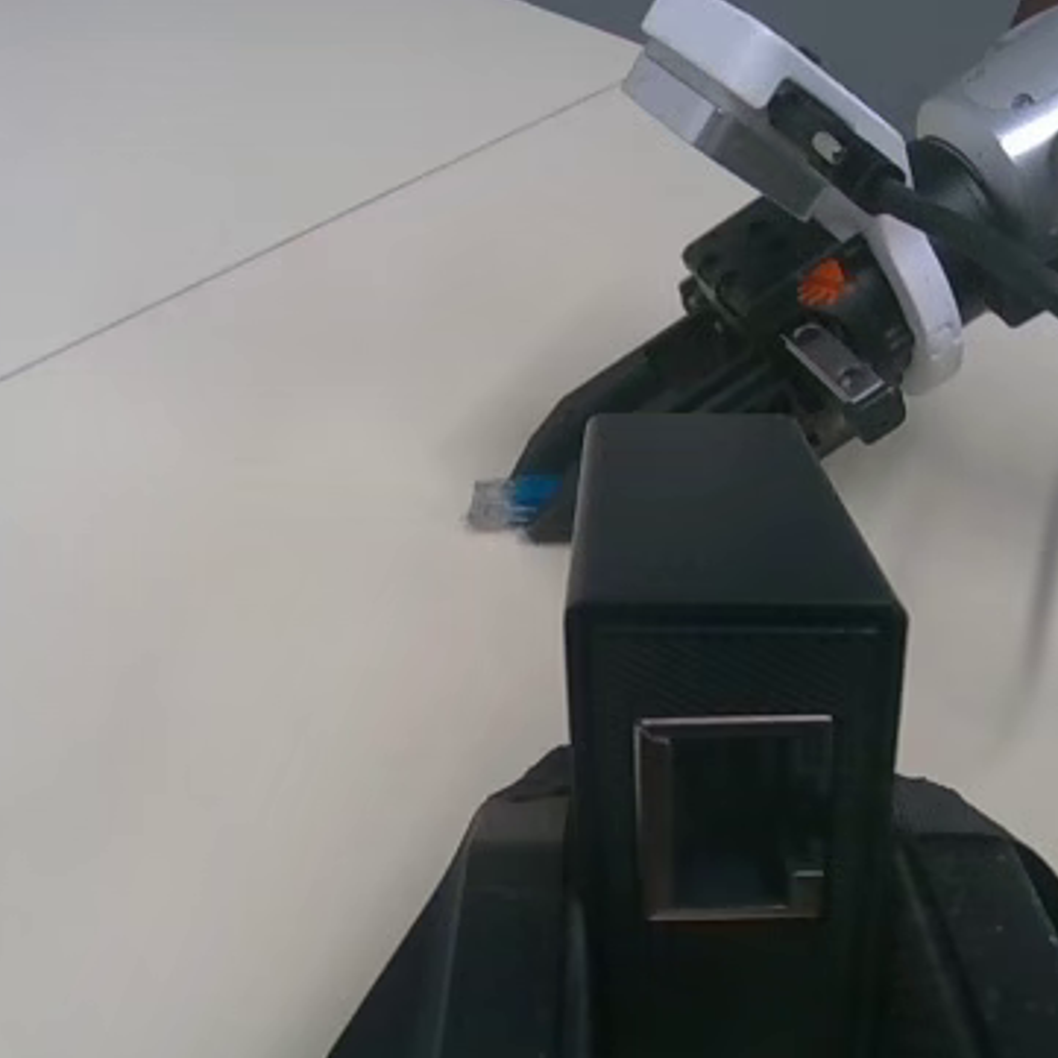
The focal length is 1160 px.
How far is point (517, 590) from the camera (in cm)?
27.3
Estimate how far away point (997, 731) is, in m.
0.278
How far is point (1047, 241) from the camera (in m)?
0.278
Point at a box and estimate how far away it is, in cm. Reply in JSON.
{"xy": [734, 631], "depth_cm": 6.7}
